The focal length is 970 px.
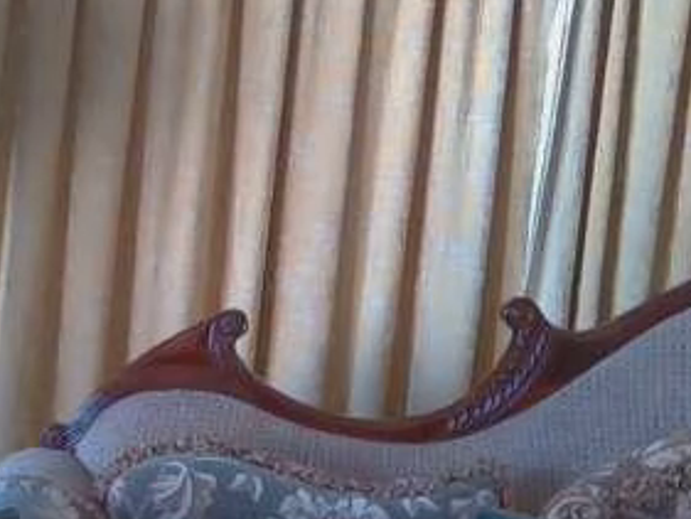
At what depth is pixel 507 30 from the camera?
96.02 inches

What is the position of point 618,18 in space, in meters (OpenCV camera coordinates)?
(0.650, -0.582, 2.494)

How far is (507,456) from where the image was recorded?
1.871 meters

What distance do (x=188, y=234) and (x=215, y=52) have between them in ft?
1.484

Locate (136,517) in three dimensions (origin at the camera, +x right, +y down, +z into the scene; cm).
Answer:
(-34.3, 42.6, 154.7)

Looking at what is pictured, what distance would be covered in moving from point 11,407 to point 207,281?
603 millimetres

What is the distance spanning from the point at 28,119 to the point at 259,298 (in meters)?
0.731

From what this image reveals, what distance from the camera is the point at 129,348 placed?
239.2cm

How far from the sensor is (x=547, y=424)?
190.4 cm

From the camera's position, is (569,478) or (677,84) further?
(677,84)

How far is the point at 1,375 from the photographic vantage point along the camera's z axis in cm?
237.6

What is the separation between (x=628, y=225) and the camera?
99.55 inches

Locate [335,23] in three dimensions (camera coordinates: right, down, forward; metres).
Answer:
(-0.031, -0.573, 2.404)

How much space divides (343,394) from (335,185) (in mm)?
520

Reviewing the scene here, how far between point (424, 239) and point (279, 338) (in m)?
0.433

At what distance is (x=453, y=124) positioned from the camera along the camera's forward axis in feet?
7.990

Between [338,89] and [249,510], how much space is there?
1173 mm

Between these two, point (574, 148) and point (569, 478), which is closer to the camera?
point (569, 478)

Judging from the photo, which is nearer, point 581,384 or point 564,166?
point 581,384

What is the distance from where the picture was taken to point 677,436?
176.7cm

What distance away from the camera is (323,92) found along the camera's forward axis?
2404 mm
